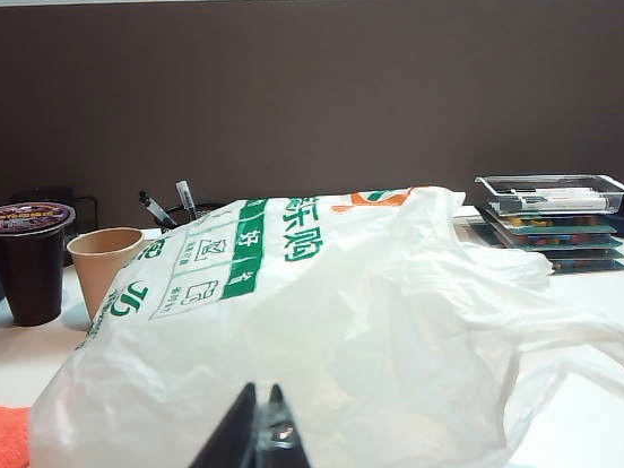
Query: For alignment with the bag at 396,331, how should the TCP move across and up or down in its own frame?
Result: 53 millimeters to the right, 115 millimeters down
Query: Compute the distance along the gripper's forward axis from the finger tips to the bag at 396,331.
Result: 140 millimeters
